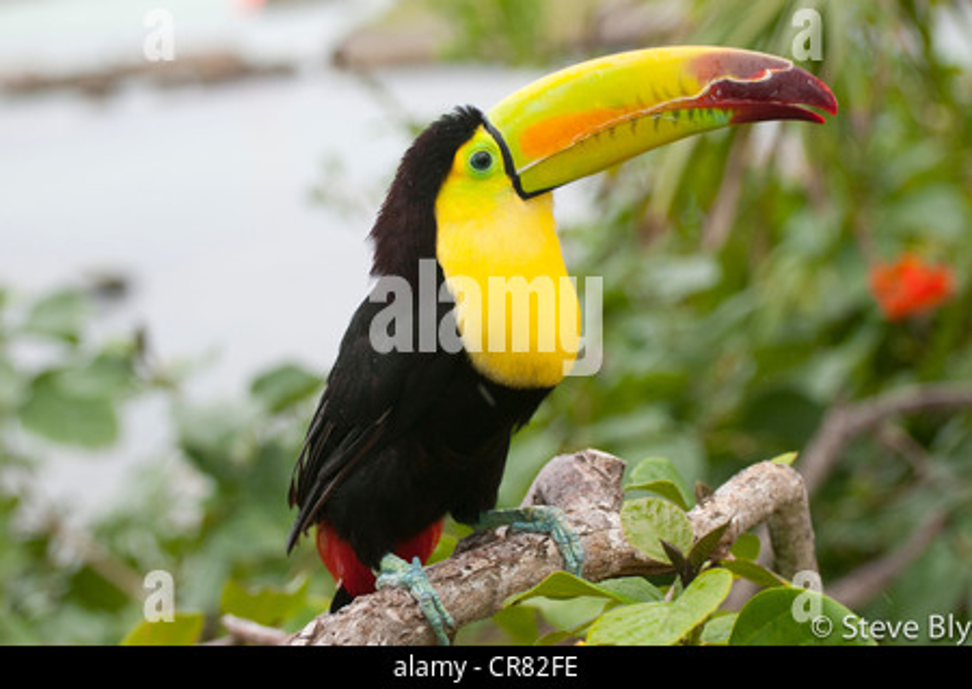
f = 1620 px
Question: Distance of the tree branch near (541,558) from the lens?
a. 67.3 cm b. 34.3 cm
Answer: a

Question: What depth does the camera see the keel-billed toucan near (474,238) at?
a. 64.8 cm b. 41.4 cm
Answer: a

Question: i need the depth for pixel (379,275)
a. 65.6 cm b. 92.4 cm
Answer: a

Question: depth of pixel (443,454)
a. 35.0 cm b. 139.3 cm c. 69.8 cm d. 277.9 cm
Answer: c

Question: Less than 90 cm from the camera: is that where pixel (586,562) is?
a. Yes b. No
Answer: a

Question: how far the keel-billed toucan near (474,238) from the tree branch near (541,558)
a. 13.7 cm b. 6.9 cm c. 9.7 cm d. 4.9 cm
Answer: a

